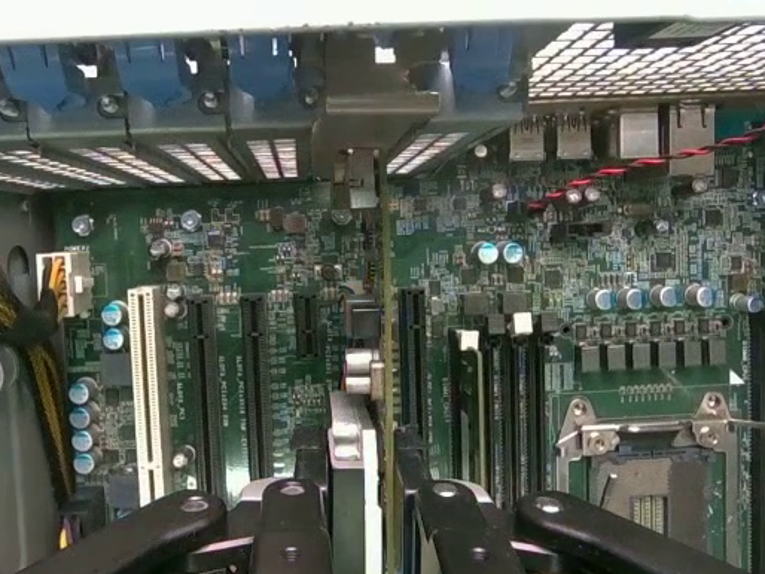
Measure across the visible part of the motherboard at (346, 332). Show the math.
Physical span ≈ 27.5 cm
Opposite edges: (72, 318), (754, 354)
Apparent span = √((754 - 72)² + (354 - 318)²) = 683 px
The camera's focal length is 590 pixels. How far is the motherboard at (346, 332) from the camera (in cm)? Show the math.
Depth = focal length × physical span / apparent span = 590 × 27.5 / 683 = 23.8 cm
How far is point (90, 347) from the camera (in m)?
0.23
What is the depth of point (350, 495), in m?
0.13
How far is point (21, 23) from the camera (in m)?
0.08
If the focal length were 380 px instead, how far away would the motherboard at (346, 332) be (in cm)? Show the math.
Depth = focal length × physical span / apparent span = 380 × 27.5 / 683 = 15.3 cm
